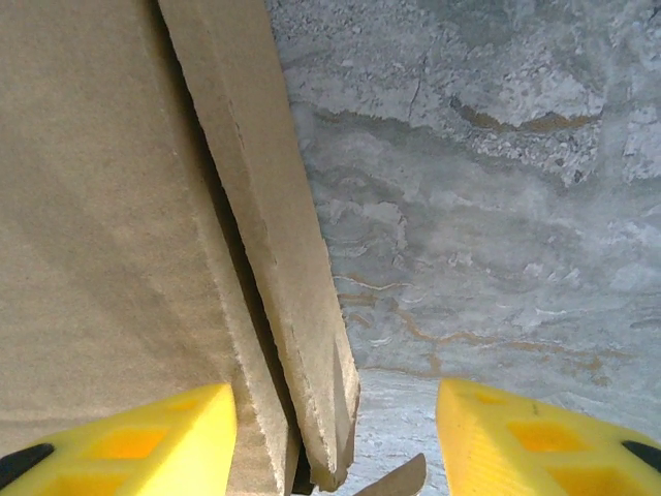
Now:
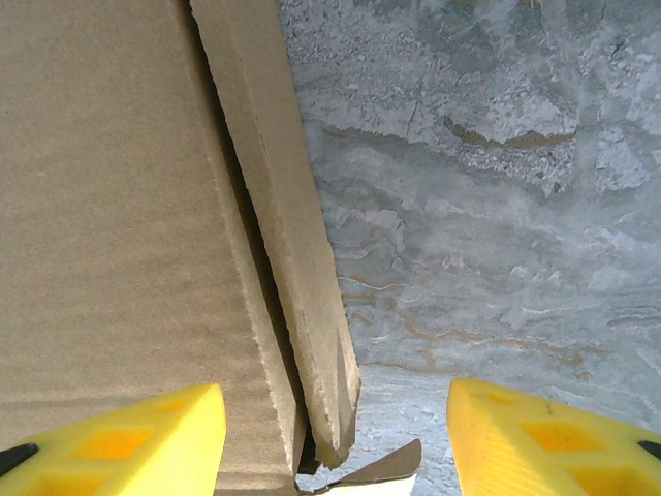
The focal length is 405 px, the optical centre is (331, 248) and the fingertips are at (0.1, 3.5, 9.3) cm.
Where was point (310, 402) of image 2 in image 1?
[303, 424]
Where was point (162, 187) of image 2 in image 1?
[123, 187]
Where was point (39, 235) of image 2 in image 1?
out of view
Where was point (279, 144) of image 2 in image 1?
[260, 133]
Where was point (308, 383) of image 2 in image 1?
[300, 404]
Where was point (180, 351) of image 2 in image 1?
[155, 371]
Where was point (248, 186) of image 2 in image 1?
[224, 184]
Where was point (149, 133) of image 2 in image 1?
[104, 123]
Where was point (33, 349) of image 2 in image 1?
out of view
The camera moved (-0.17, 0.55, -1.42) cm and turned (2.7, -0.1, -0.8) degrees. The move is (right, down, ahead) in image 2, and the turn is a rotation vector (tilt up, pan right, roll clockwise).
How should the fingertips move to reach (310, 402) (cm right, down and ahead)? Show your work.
In image 1: (303, 424)
Lens distortion: small
With the camera's turn undone = (303, 424) rotated by (-2.7, 0.1, 0.8) degrees = (300, 447)
Parallax in y = 447 - 402 = 45 px
Pixels from centre = 447 - 248 = 199 px
Depth = (focal length × move down - pixels from centre × move ahead) / parallax = (405 × 0.55 - 199 × (-1.42)) / 45 = (222.75 - (-282.58)) / 45 = 505.33 / 45 = 11.2 cm
Right of the camera = (x - centre x) × depth / focal length = (310 - 331) × 11.2 / 405 = -0.6 cm
Down from the camera = (y - centre y) × depth / focal length = (402 - 248) × 11.2 / 405 = 4.3 cm
Offset = (right, down, depth) - fingertips = (-0.6, 4.3, 11.2) - (0.1, 3.5, 9.3) = (-0.7, 0.8, 1.9) cm
Would the fingertips close on that exact spot? maybe
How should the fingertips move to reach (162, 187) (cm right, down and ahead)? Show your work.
In image 1: (123, 187)
Lens distortion: small
With the camera's turn undone = (123, 187) rotated by (-2.7, 0.1, 0.8) degrees = (126, 204)
Parallax in x = 126 - 162 = -36 px
Pixels from centre = 126 - 331 = -205 px
Depth = (focal length × move right - pixels from centre × move ahead) / parallax = (405 × (-0.17) - (-205) × (-1.42)) / (-36) = (-68.85 - 291.1) / (-36) = -359.95 / (-36) = 10.0 cm
Right of the camera = (x - centre x) × depth / focal length = (162 - 331) × 10.0 / 405 = -4.2 cm
Down from the camera = (y - centre y) × depth / focal length = (187 - 248) × 10.0 / 405 = -1.5 cm
Offset = (right, down, depth) - fingertips = (-4.2, -1.5, 10.0) - (0.1, 3.5, 9.3) = (-4.3, -5.0, 0.7) cm
Would the fingertips close on that exact spot? no
